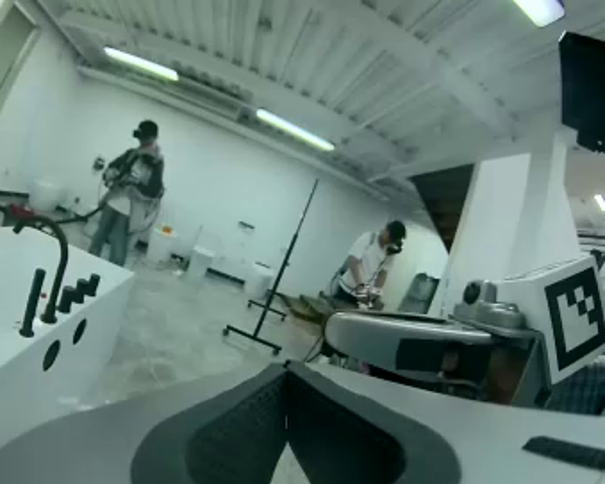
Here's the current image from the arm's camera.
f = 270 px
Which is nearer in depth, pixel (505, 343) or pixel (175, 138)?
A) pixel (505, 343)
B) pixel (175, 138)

A

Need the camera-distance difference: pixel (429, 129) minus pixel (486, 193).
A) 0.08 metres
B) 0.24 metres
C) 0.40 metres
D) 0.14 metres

C

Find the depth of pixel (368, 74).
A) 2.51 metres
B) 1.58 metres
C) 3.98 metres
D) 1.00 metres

A

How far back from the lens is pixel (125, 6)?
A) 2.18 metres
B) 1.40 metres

A

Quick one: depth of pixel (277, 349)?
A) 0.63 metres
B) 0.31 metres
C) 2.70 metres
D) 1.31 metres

C

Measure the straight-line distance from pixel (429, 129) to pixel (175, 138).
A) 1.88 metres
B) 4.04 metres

B

